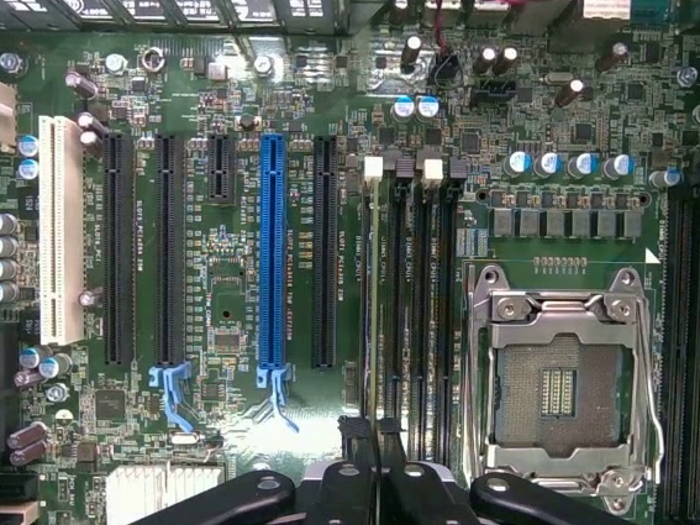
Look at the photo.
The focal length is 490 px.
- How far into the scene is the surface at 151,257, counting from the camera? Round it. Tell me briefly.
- That's 20 cm.
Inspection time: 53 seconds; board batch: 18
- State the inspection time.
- 53 seconds
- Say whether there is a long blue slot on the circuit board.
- Yes, there is a long blue slot among the black ones.
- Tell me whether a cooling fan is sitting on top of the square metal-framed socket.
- No, it is uncovered.
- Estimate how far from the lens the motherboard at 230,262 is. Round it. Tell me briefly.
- Maybe 20 cm.
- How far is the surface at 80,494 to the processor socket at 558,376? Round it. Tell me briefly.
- Roughly 20 cm in a straight line.
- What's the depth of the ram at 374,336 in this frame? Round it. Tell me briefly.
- Estimated at 19 cm.
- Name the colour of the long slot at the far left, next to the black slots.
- White or cream
